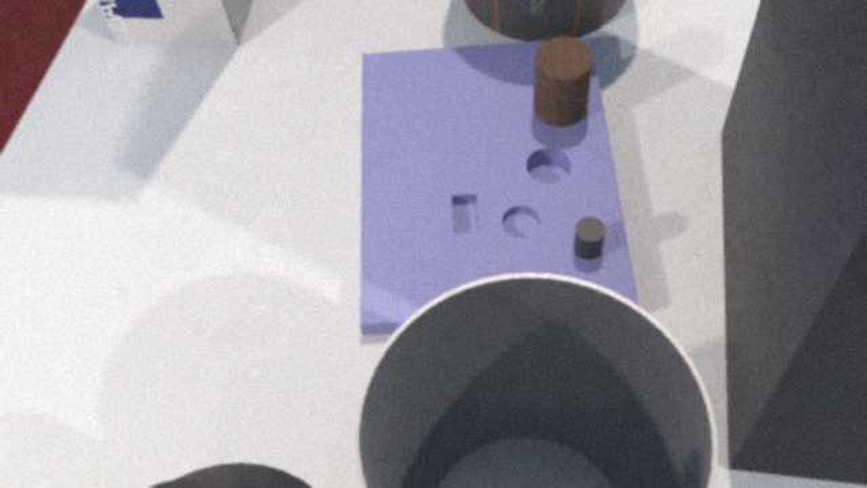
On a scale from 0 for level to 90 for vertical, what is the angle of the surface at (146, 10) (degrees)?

90 deg

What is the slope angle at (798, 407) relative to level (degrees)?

90 deg

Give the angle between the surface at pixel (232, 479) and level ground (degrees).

53 deg

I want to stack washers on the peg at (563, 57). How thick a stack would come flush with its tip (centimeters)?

3.1 cm

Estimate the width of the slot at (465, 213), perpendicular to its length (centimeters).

1.1 cm

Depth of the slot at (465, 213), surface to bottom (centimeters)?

0.5 cm

